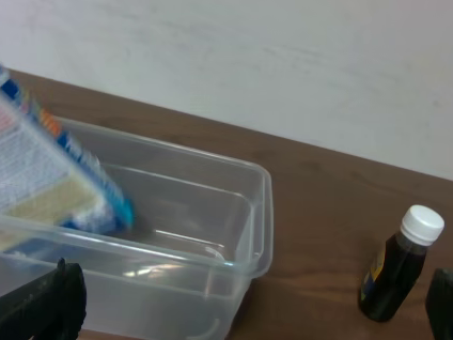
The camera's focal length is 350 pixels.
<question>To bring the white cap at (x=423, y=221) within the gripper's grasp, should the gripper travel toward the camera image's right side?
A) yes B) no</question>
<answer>A) yes</answer>
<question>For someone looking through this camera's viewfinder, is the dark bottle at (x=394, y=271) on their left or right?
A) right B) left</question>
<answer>A) right</answer>
